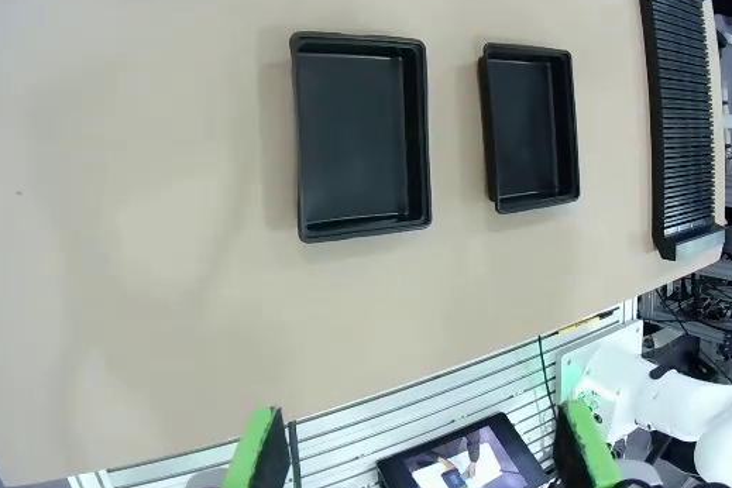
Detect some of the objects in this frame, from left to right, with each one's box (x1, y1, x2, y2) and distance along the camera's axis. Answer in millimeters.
1. black rectangular tray: [291, 32, 432, 243], 484 mm
2. black rectangular tray: [478, 44, 580, 213], 587 mm

